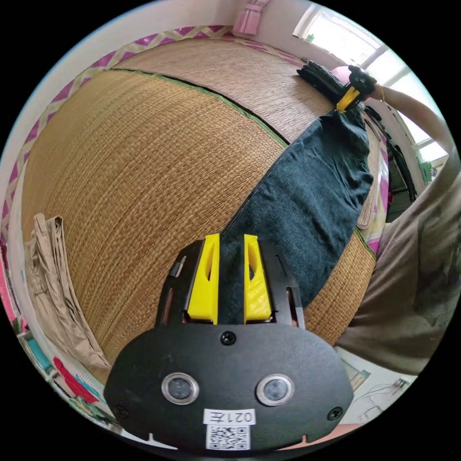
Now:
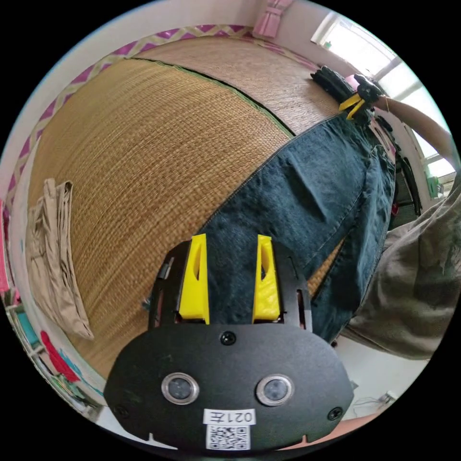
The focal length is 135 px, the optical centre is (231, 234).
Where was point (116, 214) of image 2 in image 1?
[112, 252]
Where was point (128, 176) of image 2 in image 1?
[118, 209]
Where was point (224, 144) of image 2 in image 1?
[216, 164]
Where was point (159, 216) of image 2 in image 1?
[157, 252]
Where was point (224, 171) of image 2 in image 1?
[218, 196]
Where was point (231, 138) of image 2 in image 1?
[222, 155]
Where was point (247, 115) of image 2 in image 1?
[237, 125]
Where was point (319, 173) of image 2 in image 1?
[317, 182]
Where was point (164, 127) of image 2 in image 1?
[148, 148]
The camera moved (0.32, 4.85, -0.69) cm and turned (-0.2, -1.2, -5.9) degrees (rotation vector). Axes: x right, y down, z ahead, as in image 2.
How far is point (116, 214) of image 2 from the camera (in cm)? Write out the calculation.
Same point in image 1: (112, 252)
Lens distortion: too large to triangulate
Depth by eye ≈ 20.8 cm
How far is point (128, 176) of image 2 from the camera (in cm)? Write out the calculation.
Same point in image 1: (118, 209)
Lens distortion: too large to triangulate
Depth by eye ≈ 21.5 cm
